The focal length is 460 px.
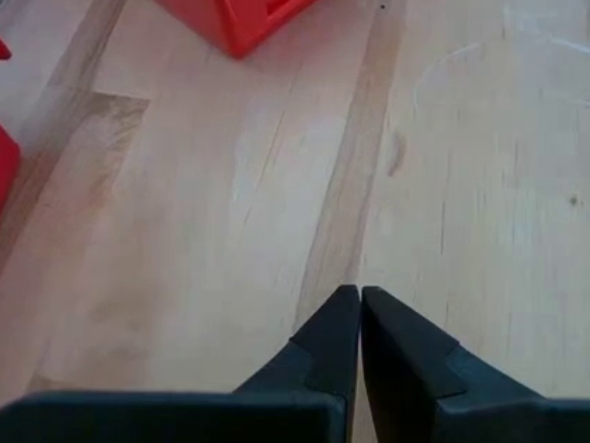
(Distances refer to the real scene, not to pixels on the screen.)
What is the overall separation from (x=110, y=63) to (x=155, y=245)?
83 mm

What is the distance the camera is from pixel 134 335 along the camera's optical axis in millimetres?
136

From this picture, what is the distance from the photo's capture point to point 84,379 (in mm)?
132

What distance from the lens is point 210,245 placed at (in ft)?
0.48

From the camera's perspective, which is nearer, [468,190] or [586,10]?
[468,190]

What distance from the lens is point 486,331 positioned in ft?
0.42

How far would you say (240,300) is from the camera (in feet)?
0.45

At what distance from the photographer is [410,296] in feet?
0.44

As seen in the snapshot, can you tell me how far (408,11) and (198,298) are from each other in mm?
138

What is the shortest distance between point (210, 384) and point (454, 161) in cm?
10.5

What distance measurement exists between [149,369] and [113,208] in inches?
2.19

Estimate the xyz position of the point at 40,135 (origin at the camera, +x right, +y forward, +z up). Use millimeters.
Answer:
(-93, 170, 31)

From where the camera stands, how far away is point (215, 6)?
5.43 inches

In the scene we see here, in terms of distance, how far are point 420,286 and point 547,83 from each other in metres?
0.09

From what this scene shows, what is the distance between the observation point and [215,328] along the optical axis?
135 mm

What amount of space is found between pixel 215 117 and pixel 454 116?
0.281ft

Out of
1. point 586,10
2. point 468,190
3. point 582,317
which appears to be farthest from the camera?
point 586,10

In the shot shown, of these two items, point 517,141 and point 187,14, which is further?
point 187,14

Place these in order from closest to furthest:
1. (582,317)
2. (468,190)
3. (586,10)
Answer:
(582,317), (468,190), (586,10)

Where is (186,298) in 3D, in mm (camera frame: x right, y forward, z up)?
(-33, 139, -24)

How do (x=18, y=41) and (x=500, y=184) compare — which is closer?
(x=500, y=184)

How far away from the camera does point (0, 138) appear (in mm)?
154

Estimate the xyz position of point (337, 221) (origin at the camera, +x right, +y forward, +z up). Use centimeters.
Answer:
(1.4, 14.6, 0.0)
